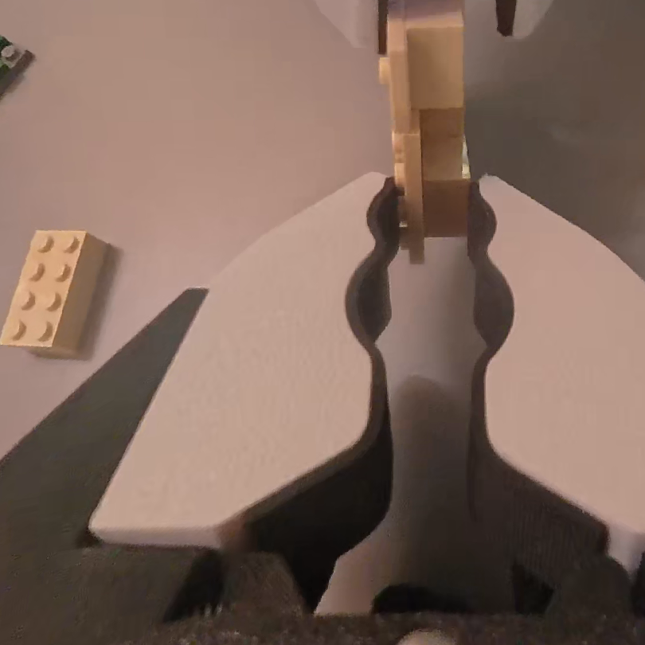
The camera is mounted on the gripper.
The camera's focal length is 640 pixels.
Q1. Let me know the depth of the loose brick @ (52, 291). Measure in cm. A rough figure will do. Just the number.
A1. 19

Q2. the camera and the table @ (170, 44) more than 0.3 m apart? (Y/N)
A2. N

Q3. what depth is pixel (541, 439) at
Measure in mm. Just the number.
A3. 72

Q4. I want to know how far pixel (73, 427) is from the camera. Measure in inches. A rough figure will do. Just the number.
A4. 3

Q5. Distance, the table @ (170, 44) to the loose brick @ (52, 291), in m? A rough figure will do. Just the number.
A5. 0.09

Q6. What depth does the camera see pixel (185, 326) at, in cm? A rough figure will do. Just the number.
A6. 9

